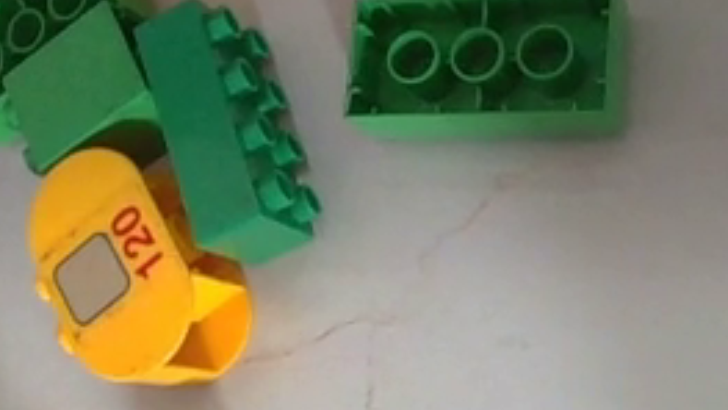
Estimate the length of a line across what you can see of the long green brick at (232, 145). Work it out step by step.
Physical span ≈ 6.9 cm
Edges: (187, 1), (269, 259)
Apparent span = √((269 − 187)² + (259 − 1)²) = 271 px
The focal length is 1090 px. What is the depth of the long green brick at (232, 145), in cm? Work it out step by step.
Depth = focal length × physical span / apparent span = 1090 × 6.9 / 271 = 27.8 cm
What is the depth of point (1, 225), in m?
0.331
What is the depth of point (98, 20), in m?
0.289
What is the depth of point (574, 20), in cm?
25.2
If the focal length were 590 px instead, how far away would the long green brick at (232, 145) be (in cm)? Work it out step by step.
Depth = focal length × physical span / apparent span = 590 × 6.9 / 271 = 15.0 cm
